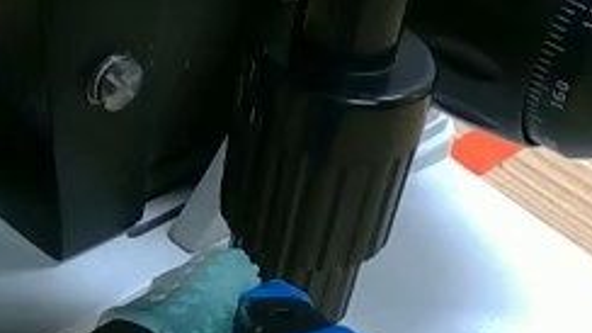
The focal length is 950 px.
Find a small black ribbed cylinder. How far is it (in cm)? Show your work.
Location: (331, 171)
Opposite edges: (252, 58), (428, 114)
Apparent span = sqrt((428 - 252)**2 + (114 - 58)**2) = 185 px
Real span ~ 2.5 cm
Distance from the camera = focal length * real span / apparent span = 950 * 2.5 / 185 = 12.8 cm
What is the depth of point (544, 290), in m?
0.227
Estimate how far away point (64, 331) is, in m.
0.164
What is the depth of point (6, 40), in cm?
13.9
